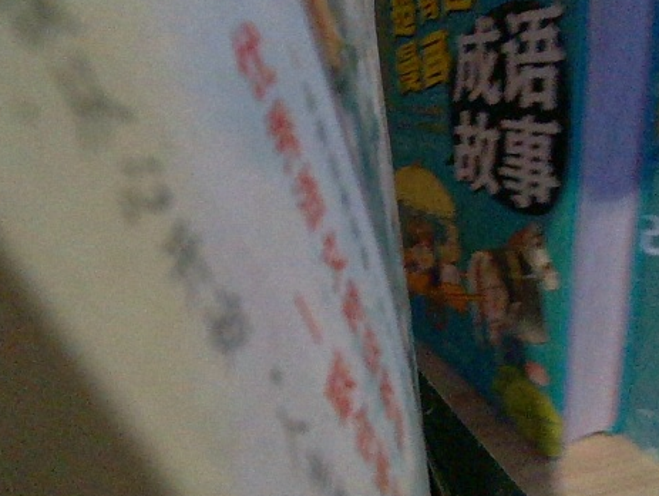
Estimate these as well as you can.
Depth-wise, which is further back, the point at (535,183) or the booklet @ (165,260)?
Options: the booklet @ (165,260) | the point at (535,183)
the point at (535,183)
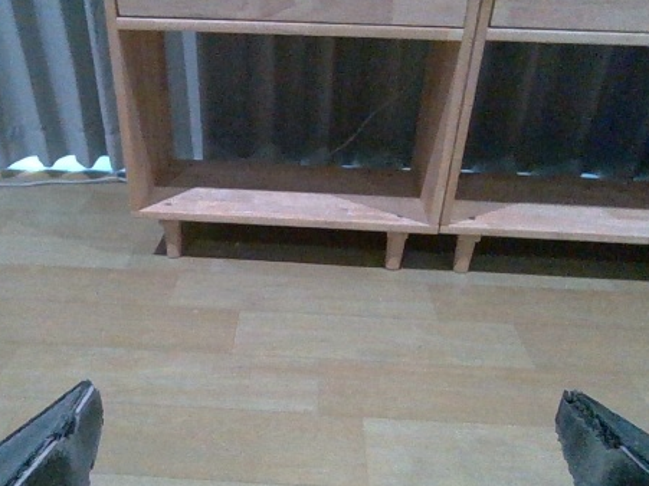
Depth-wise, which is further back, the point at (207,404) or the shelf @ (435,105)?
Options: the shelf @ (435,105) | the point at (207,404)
the shelf @ (435,105)
